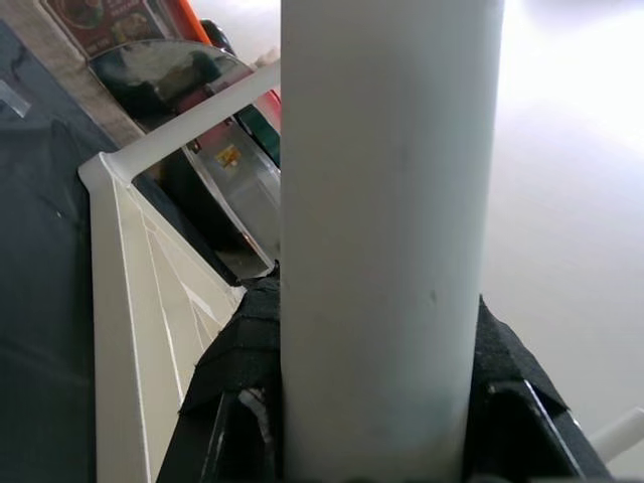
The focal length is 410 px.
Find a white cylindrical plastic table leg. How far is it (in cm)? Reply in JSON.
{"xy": [389, 81], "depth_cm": 5.5}
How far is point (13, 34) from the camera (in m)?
0.601
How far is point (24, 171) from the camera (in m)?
0.386
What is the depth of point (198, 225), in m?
0.909
